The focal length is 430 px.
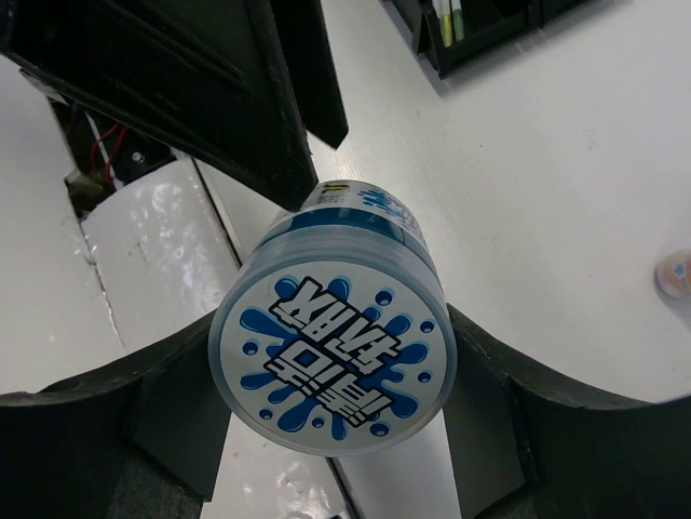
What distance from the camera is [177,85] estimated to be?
0.362ft

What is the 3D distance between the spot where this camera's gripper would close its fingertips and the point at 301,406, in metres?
0.05

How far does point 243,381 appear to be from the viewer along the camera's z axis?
80 millimetres

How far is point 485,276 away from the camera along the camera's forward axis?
1.410 ft

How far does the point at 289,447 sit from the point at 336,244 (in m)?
0.04

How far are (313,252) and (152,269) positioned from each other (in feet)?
1.38

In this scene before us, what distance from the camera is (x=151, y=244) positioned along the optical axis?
1.517 ft

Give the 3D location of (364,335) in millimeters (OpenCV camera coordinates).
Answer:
(2, 19, 101)

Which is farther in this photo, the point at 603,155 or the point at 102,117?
the point at 102,117

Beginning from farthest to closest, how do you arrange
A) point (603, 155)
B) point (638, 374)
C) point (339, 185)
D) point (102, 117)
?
point (102, 117), point (603, 155), point (638, 374), point (339, 185)

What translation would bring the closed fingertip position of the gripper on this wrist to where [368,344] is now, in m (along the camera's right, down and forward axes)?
(0.009, 0.002, -0.045)

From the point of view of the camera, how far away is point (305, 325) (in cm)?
10.1

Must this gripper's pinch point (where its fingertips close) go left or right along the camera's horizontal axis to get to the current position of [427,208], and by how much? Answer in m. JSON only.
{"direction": "right", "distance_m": 0.082}

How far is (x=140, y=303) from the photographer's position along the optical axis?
0.45 m

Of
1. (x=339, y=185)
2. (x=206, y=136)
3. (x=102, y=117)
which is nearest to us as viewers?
(x=206, y=136)

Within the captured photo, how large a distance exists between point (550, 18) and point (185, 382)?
510mm

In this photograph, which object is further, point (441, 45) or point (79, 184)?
point (79, 184)

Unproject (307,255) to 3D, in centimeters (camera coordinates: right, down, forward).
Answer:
(-1.1, 0.0, 9.5)

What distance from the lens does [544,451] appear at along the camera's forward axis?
31 mm

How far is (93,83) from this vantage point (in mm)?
106

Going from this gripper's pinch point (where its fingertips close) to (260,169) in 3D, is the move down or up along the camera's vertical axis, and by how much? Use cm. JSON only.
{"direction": "up", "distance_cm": 4.4}

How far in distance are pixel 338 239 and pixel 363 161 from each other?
1.231 feet

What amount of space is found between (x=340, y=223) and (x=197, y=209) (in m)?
0.39

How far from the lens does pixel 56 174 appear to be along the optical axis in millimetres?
494

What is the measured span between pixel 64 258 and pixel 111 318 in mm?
93

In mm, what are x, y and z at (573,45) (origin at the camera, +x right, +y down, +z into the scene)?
(244, -235, 467)
